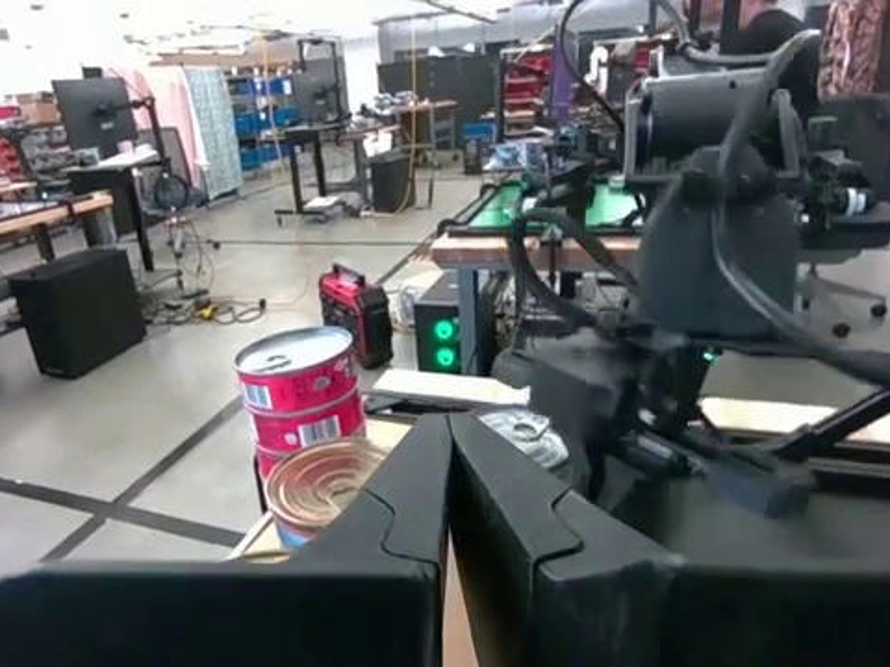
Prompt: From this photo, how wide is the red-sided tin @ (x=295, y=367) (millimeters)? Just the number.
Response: 79

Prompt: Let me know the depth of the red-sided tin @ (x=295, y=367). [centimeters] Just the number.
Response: 40

